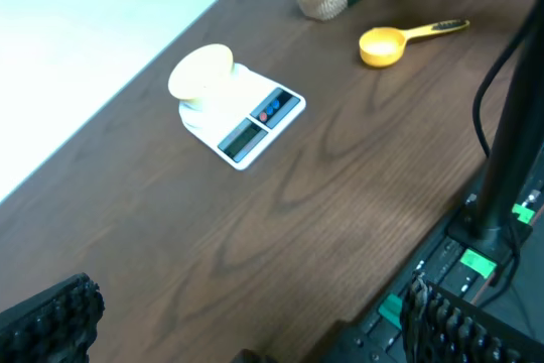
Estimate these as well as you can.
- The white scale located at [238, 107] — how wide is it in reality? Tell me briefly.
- About 14.7 centimeters, judging by the image.
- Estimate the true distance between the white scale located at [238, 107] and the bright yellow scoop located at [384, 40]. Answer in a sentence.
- I get 24.4 centimeters.
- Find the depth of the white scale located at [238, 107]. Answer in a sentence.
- I'd say 54.0 centimeters.
